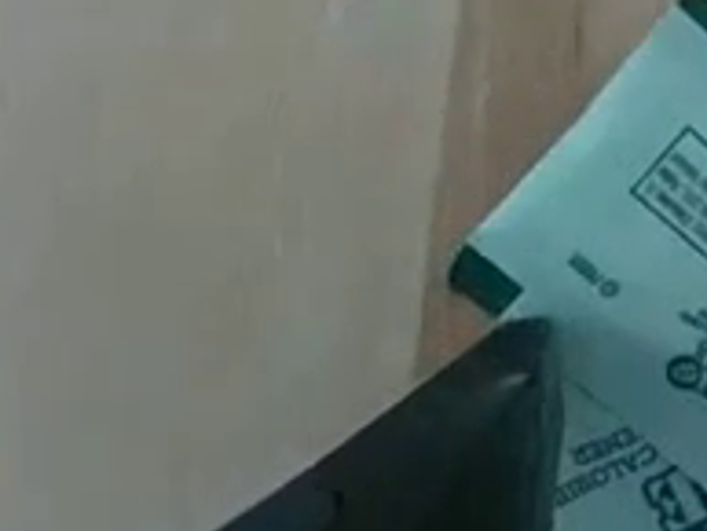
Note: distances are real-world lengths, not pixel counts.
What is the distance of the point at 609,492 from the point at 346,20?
49 millimetres

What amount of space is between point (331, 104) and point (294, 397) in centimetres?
2.6

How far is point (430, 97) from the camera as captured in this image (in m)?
0.102

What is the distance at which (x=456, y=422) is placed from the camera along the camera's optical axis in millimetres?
84

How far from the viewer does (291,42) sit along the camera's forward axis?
102 mm

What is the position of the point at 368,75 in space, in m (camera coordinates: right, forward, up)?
(0.001, 0.102, 0.016)

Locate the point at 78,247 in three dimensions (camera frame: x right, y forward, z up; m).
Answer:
(-0.022, 0.107, 0.002)

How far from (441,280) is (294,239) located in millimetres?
13

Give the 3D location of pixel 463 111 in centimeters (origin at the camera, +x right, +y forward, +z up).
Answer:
(0.9, 10.3, 1.3)

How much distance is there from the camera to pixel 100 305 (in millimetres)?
108

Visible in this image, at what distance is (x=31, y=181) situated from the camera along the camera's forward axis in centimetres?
10.6

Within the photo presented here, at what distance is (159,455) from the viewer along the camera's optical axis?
0.112 m

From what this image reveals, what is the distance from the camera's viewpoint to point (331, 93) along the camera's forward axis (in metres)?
0.103

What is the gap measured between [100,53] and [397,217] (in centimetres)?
2.7

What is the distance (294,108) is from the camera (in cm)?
10.3

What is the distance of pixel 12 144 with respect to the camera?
10.5cm
